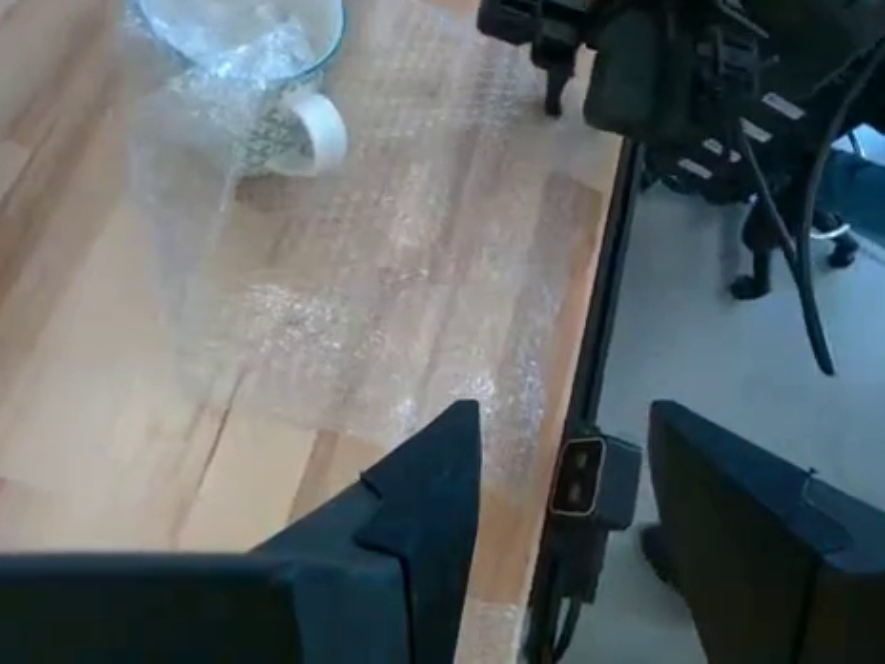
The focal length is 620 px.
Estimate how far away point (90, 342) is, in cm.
29.3
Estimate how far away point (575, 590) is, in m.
0.337
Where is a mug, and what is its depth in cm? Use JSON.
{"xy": [252, 27], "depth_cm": 37.0}
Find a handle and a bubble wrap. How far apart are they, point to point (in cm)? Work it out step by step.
Handle: pixel (311, 107), depth ~ 36.5 cm
Bubble wrap: pixel (367, 281), depth ~ 35.6 cm
Offset in the image plane ~ 10.9 cm
Depth offset = 36.5 - 35.6 = 0.9 cm
Straight-line distance = sqrt(offset in the image plane**2 + depth offset**2) = sqrt(10.9**2 + 0.9**2) = 10.9 cm
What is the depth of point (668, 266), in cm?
146.0
